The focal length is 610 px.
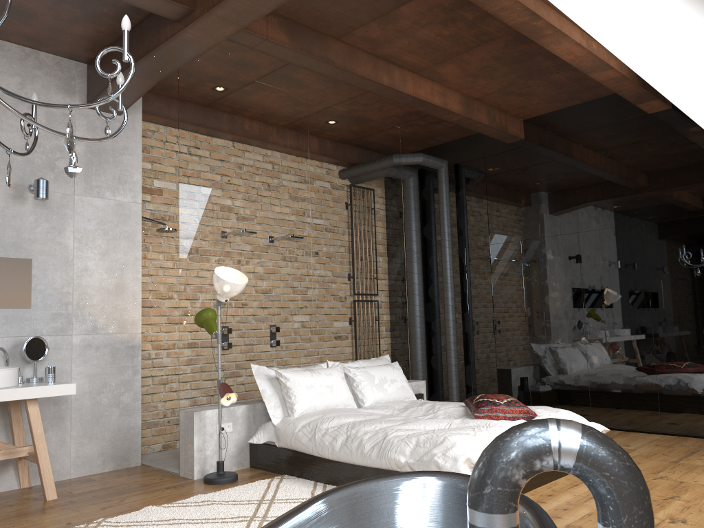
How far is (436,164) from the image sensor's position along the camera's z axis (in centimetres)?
727

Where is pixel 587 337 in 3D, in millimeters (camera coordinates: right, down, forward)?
(2419, 759, 6264)

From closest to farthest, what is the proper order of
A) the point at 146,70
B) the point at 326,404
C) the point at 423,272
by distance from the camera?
the point at 146,70
the point at 326,404
the point at 423,272

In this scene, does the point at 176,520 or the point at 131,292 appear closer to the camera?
the point at 176,520

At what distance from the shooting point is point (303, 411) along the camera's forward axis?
478 centimetres

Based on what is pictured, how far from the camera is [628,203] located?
6.05m

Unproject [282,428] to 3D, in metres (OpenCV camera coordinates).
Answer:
(-0.53, 1.25, 4.64)

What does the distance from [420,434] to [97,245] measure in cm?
304

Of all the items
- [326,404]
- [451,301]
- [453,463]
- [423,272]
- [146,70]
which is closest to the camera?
[453,463]

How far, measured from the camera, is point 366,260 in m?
6.41

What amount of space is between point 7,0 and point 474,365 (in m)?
5.94

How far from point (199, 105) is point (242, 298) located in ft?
5.48

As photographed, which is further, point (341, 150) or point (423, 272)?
point (423, 272)

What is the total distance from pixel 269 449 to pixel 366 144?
3398 mm

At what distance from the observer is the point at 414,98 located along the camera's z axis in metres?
5.55

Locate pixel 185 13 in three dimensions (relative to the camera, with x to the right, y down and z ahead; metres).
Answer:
(-1.08, -1.62, 3.94)

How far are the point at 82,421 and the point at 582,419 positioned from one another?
3897mm

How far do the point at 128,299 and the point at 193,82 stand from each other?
1911mm

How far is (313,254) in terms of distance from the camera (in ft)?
19.3

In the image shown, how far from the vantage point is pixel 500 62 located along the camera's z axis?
5358 millimetres

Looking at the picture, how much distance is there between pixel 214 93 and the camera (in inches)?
207

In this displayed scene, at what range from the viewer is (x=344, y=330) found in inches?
239
